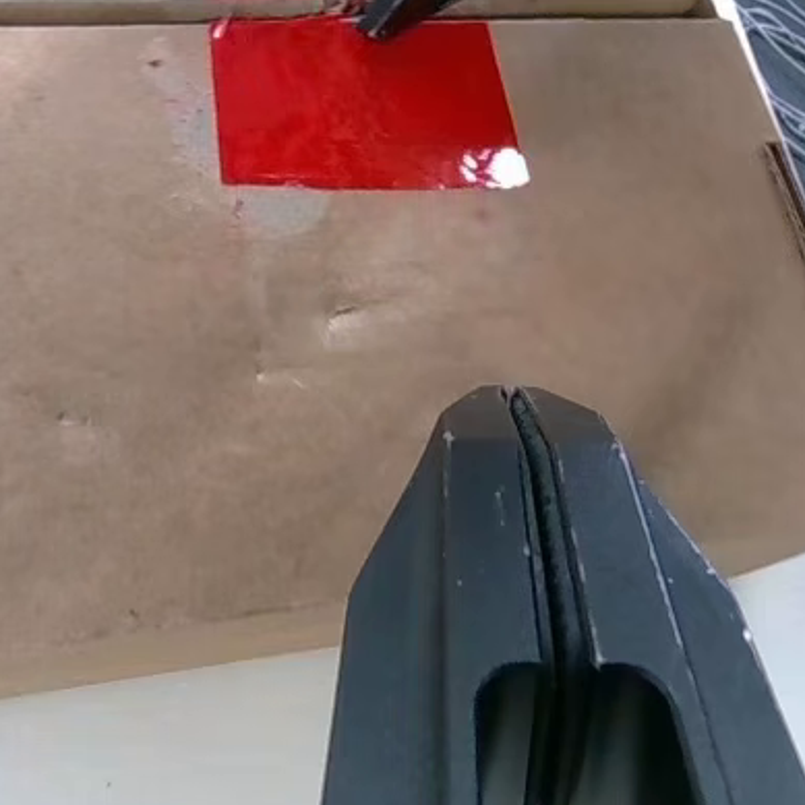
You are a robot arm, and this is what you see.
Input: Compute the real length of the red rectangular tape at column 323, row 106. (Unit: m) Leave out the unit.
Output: 0.04
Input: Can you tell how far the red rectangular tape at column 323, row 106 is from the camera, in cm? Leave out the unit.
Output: 12
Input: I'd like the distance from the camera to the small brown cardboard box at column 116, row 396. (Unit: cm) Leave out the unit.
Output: 10
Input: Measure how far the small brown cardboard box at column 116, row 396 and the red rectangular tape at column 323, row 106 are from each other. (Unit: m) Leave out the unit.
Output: 0.05
